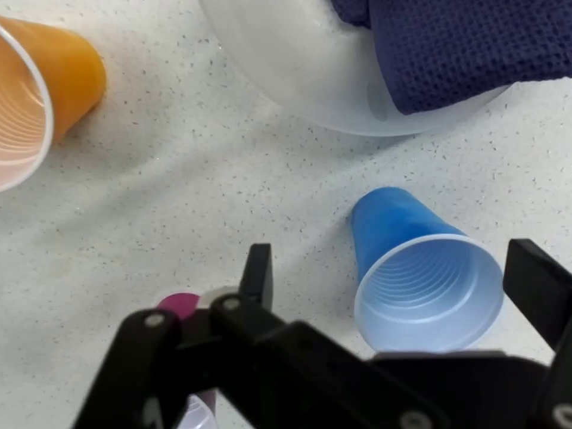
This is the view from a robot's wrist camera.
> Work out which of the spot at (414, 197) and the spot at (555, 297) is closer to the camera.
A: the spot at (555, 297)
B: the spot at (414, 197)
A
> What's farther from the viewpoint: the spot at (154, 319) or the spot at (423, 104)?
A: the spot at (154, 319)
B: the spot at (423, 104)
B
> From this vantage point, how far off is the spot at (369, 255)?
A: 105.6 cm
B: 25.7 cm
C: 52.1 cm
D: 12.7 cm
B
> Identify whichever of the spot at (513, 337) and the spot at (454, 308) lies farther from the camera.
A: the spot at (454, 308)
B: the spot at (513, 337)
B
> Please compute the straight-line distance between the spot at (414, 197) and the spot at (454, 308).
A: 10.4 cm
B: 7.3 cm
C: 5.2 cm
A
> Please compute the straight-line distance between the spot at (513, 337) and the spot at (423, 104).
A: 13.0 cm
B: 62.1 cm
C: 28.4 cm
C
